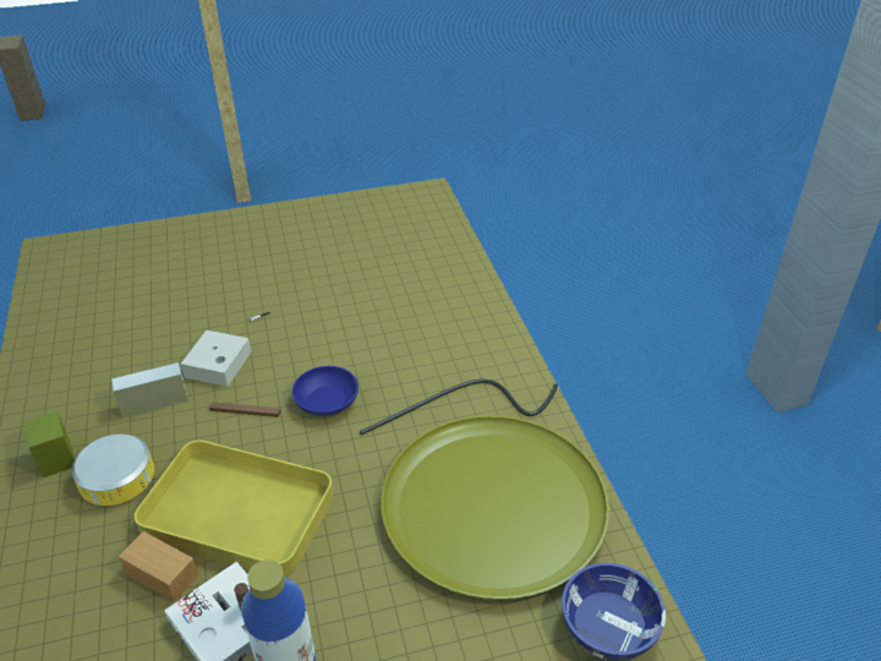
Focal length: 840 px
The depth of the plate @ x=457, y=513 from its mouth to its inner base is 1.3 cm.
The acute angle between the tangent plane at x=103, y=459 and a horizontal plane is 0 deg.
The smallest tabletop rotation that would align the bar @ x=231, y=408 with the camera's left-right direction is 8 deg.
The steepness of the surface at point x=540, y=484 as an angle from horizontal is 0 deg.
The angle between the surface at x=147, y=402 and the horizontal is 90 deg.
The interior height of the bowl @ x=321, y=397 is 1.9 cm.
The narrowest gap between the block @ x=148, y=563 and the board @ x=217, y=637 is 1.4 cm.
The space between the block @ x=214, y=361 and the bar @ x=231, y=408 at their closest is 3.6 cm.
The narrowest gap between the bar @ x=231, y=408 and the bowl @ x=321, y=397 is 2.1 cm.
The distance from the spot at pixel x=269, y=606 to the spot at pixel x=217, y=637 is 13.1 cm.
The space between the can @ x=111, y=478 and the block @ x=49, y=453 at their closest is 1.6 cm.
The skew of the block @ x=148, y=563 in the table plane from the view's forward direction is 60 deg.
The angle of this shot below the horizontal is 40 deg.
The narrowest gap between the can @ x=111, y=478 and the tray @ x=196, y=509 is 2.2 cm.
